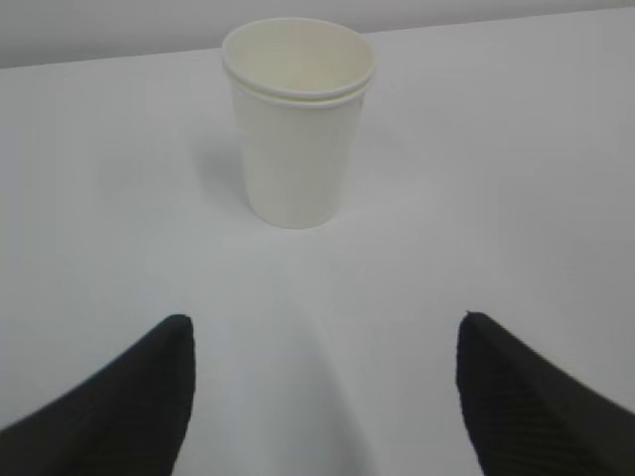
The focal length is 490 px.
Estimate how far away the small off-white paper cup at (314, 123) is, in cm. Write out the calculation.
True size ≈ 5.4 cm
Edge pixels: (237, 123), (357, 123)
Size in pixels = 357 - 237 = 120 px
Depth = focal length · true size / size in pixels = 490 · 5.4 / 120 = 22.1 cm
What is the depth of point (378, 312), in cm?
22.1
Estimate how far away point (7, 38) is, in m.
0.374
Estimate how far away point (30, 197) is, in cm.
26.0
